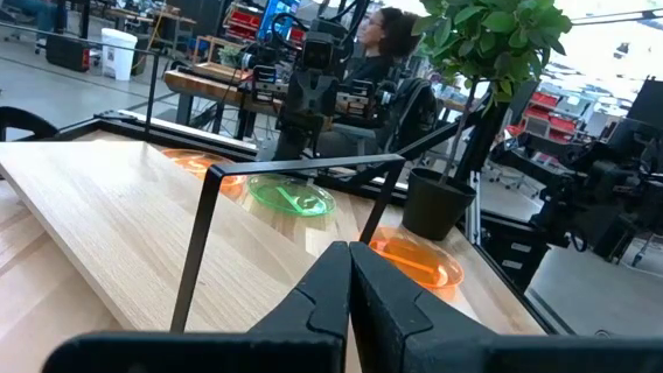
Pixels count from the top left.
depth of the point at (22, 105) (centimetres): 286.8
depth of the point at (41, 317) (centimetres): 28.7
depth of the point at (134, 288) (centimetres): 28.8
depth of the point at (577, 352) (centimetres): 3.6
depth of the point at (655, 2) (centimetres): 365.9
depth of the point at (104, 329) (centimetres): 29.5
